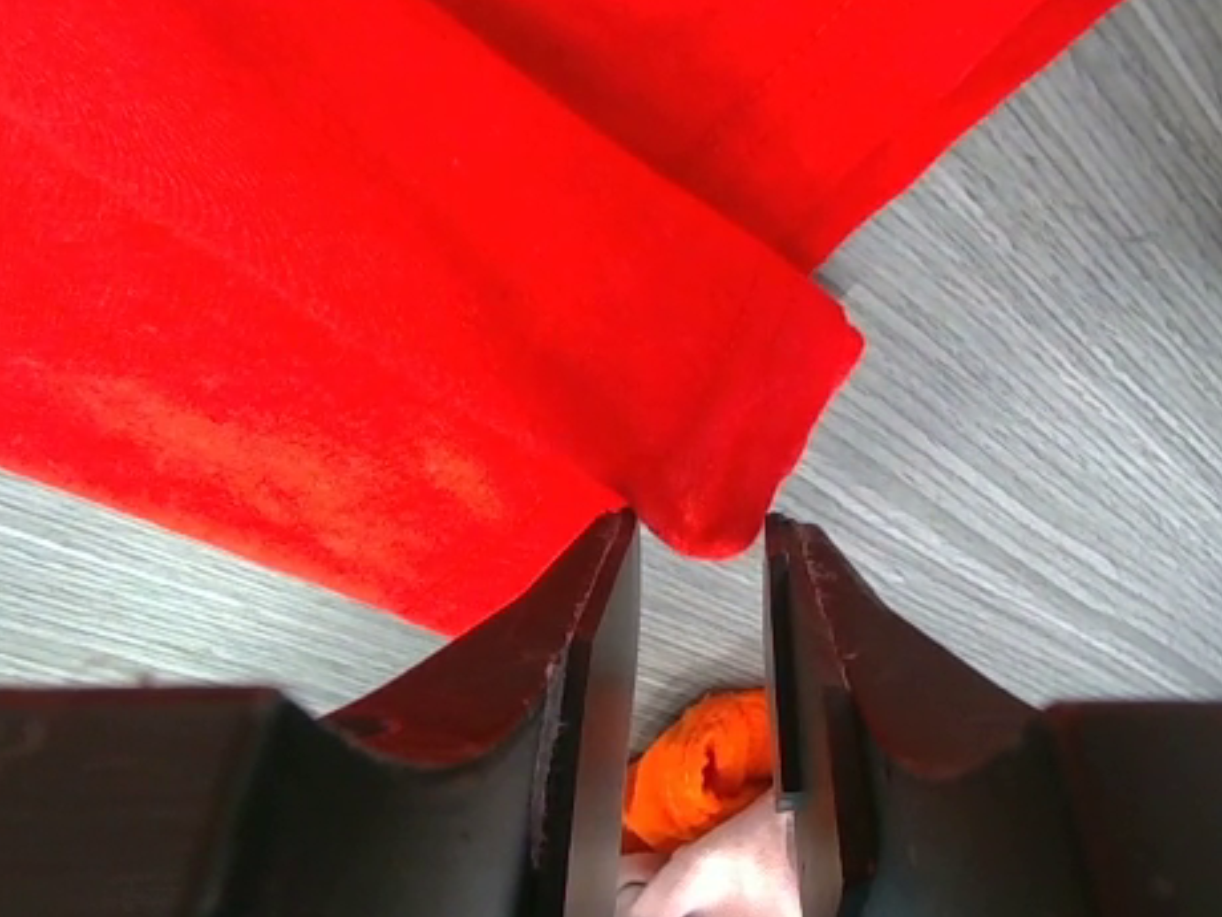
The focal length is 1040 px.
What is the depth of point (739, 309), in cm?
15.8
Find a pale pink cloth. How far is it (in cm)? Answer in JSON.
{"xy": [713, 905], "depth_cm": 21.8}
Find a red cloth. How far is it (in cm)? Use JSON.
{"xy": [378, 147], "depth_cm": 13.3}
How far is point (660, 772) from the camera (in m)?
0.230
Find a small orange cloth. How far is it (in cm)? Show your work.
Position in the image: (707, 769)
Edge pixels: (668, 728), (727, 817)
Size in pixels = √((727 - 668)² + (817 - 728)²) = 107 px
Physical size ≈ 2.3 cm
Depth = focal length · physical size / size in pixels = 1040 · 2.3 / 107 = 22.4 cm
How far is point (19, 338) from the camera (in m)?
0.141
